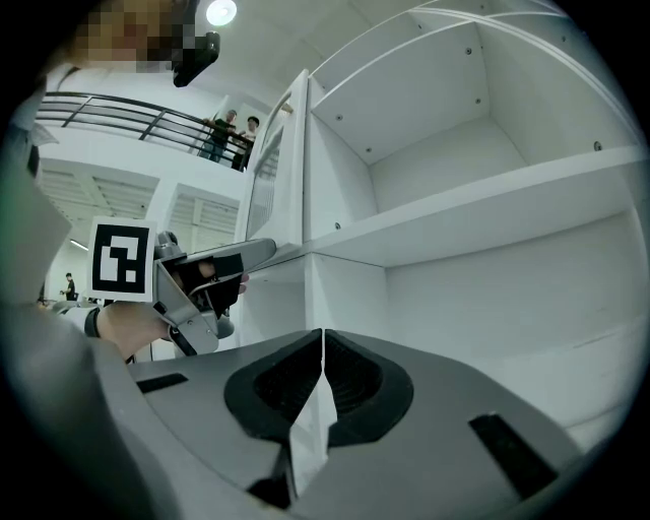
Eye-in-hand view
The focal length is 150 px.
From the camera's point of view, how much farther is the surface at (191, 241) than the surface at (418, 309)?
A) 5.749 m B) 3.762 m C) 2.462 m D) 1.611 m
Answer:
C
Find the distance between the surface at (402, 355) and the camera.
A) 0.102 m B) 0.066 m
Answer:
B
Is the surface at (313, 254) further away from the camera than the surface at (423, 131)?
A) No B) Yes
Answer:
A
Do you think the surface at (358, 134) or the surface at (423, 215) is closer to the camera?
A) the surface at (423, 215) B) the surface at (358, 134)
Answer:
A
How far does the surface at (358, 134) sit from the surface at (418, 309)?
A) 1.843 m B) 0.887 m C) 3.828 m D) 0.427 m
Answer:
D
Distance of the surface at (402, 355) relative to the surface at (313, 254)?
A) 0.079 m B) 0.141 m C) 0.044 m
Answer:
B
